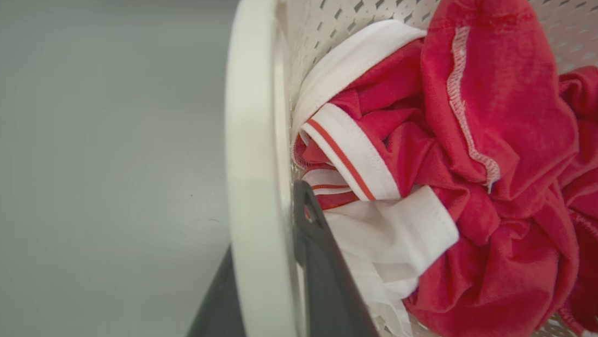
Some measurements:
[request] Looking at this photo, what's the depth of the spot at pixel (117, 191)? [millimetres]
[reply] 211 mm
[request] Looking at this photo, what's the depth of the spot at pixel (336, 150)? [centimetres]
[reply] 14.3 cm
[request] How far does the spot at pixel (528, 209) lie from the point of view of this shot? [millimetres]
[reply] 147 mm
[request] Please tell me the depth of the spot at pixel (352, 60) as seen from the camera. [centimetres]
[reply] 15.2 cm
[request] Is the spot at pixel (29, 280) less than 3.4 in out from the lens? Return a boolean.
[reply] False
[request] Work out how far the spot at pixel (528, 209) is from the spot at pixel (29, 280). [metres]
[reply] 0.358 m
